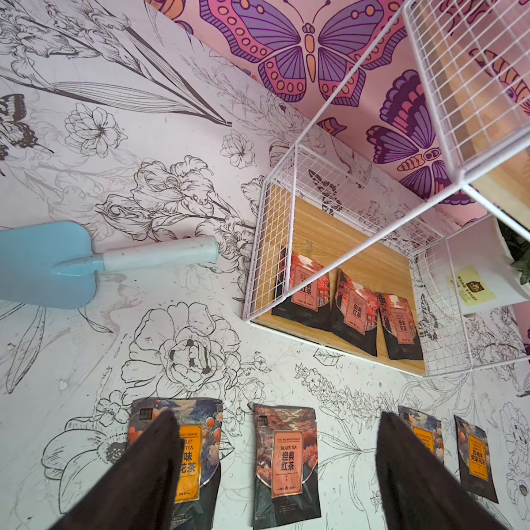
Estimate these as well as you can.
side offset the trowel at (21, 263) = left 20.0 centimeters
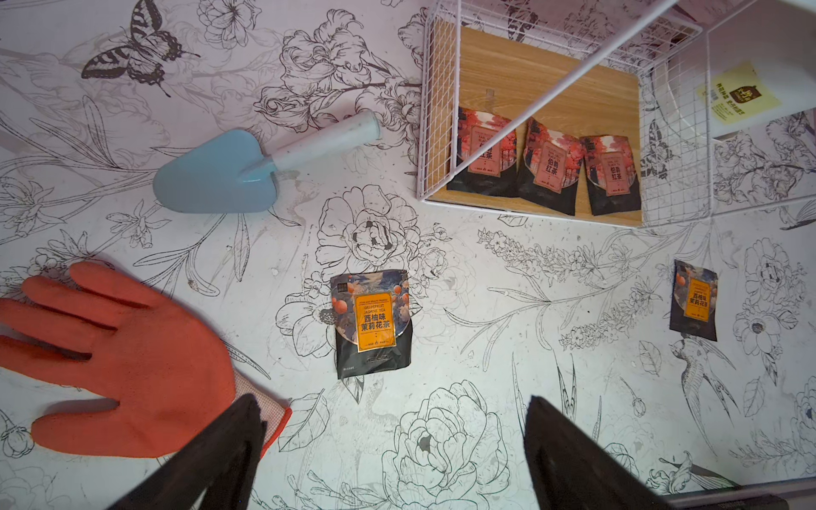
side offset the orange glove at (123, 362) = left 21.1 centimeters
